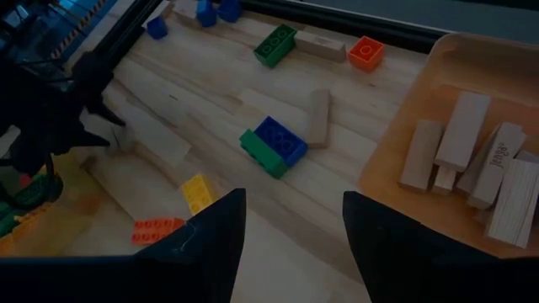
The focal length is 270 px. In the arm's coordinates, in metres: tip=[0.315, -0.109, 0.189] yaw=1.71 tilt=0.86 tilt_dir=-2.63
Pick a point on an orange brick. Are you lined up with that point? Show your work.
Orange brick: at (365, 54)
Going straight down, the gripper lands at: (358, 245)
Gap right in the image ≈ 0.039 m
Gap up in the image ≈ 0.222 m
Image right, in the arm's axes = (cos(yaw), sin(yaw)) = (cos(1.71), sin(1.71)) = (-0.139, 0.990)
Image up, in the arm's axes = (-sin(yaw), cos(yaw)) = (-0.990, -0.139)
Move = gap right × image right + gap up × image up = 0.039 × (-0.139, 0.990) + 0.222 × (-0.990, -0.139) = (-0.225, 0.008) m
Target = tip + move = (0.315, -0.109) + (-0.225, 0.008) = (0.090, -0.101) m
Length of the move = √((-0.225)² + 0.008²) = 0.225 m
Lined up (within 0.02 m)? 0.225 ≥ 0.02, so no
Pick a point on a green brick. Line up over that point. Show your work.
Green brick: at (255, 146)
Going straight down, the gripper lands at: (358, 245)
Gap right in the image ≈ -0.101 m
Gap up in the image ≈ 0.113 m
Image right, in the arm's axes = (cos(yaw), sin(yaw)) = (cos(1.71), sin(1.71)) = (-0.139, 0.990)
Image up, in the arm's axes = (-sin(yaw), cos(yaw)) = (-0.990, -0.139)
Move = gap right × image right + gap up × image up = -0.101 × (-0.139, 0.990) + 0.113 × (-0.990, -0.139) = (-0.098, -0.116) m
Target = tip + move = (0.315, -0.109) + (-0.098, -0.116) = (0.217, -0.225) m
Length of the move = √((-0.098)² + (-0.116)²) = 0.152 m
Lined up before moving (within 0.02 m)? 0.152 ≥ 0.02, so no
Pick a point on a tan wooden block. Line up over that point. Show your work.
Tan wooden block: at (456, 150)
Going straight down, the gripper lands at: (358, 245)
Gap right in the image ≈ 0.099 m
Gap up in the image ≈ 0.075 m
Image right, in the arm's axes = (cos(yaw), sin(yaw)) = (cos(1.71), sin(1.71)) = (-0.139, 0.990)
Image up, in the arm's axes = (-sin(yaw), cos(yaw)) = (-0.990, -0.139)
Move = gap right × image right + gap up × image up = 0.099 × (-0.139, 0.990) + 0.075 × (-0.990, -0.139) = (-0.088, 0.088) m
Target = tip + move = (0.315, -0.109) + (-0.088, 0.088) = (0.227, -0.021) m
Length of the move = √((-0.088)² + 0.088²) = 0.124 m
Lined up before moving (within 0.02 m)? 0.124 ≥ 0.02, so no
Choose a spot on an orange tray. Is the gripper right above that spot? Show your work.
Orange tray: at (485, 66)
Going straight down, the gripper lands at: (358, 245)
Gap right in the image ≈ 0.148 m
Gap up in the image ≈ 0.166 m
Image right, in the arm's axes = (cos(yaw), sin(yaw)) = (cos(1.71), sin(1.71)) = (-0.139, 0.990)
Image up, in the arm's axes = (-sin(yaw), cos(yaw)) = (-0.990, -0.139)
Move = gap right × image right + gap up × image up = 0.148 × (-0.139, 0.990) + 0.166 × (-0.990, -0.139) = (-0.185, 0.123) m
Target = tip + move = (0.315, -0.109) + (-0.185, 0.123) = (0.130, 0.014) m
Length of the move = √((-0.185)² + 0.123²) = 0.222 m
Lined up (within 0.02 m)? 0.222 ≥ 0.02, so no
